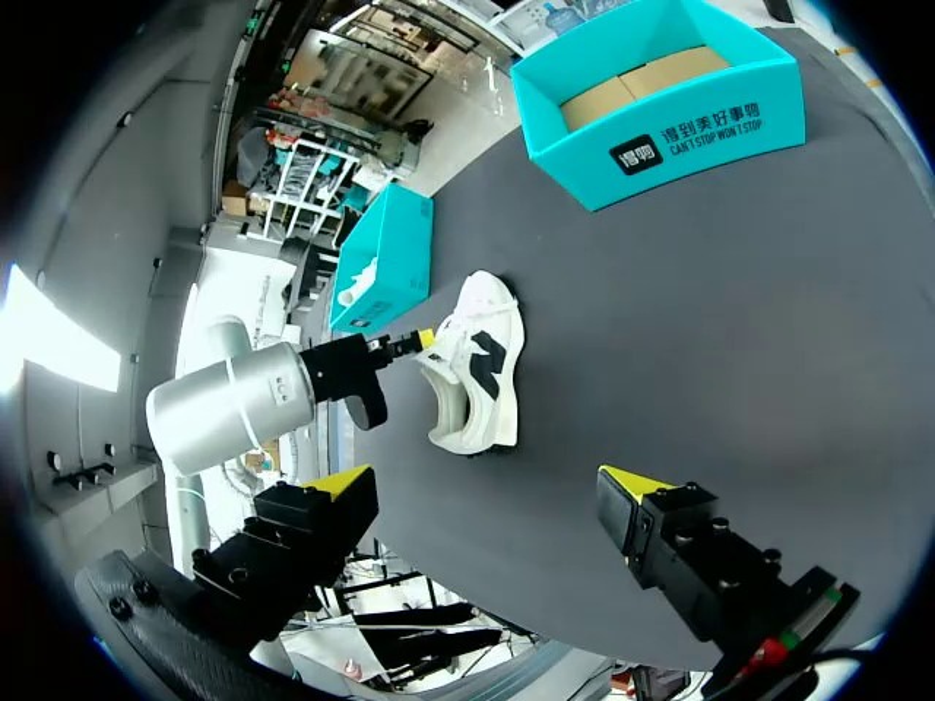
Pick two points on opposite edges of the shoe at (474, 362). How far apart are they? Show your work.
True size ≈ 14.4 cm
Opposite edges: (416, 358), (514, 365)
Apparent size = √((514 - 416)² + (365 - 358)²) = 98 px
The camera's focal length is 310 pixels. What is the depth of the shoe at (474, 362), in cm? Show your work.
Depth = focal length · true size / apparent size = 310 · 14.4 / 98 = 45.6 cm
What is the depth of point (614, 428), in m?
0.342
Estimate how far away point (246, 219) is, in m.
3.482
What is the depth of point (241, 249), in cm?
347.6
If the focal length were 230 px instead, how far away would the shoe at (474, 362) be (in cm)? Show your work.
Depth = focal length · true size / apparent size = 230 · 14.4 / 98 = 33.8 cm
